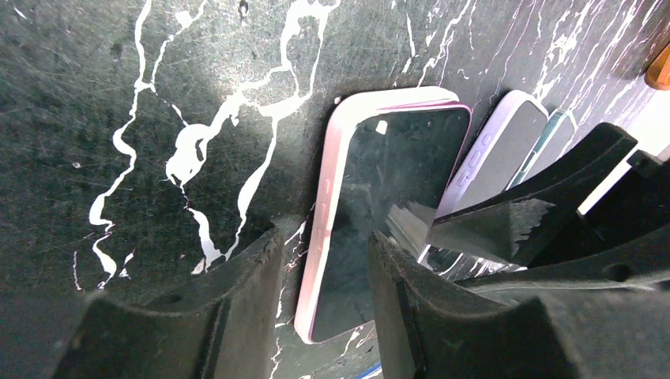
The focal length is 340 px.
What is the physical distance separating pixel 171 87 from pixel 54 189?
4.0 cm

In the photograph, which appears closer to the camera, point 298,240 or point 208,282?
point 208,282

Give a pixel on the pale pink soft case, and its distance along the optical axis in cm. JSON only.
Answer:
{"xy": [336, 158], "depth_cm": 12.9}

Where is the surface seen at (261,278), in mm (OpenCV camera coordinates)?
(-20, 26, 102)

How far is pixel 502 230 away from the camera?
7.98 inches

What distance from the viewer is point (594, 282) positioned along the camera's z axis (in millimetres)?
145

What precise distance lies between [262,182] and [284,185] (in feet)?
0.035

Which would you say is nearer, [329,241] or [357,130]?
[357,130]

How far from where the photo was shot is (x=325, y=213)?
14.3cm

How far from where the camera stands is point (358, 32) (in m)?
0.119

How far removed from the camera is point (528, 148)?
25.9 centimetres

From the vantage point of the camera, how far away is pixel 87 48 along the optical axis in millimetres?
75

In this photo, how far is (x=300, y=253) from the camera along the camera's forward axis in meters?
0.169

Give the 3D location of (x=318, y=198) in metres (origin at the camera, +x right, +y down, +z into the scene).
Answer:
(-0.004, 0.002, 0.145)

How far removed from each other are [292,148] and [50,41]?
0.246 feet

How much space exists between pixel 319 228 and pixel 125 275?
0.245 ft

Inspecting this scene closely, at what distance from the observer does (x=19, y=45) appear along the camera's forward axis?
68 millimetres

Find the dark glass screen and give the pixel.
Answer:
(386, 181)

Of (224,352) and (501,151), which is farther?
(501,151)
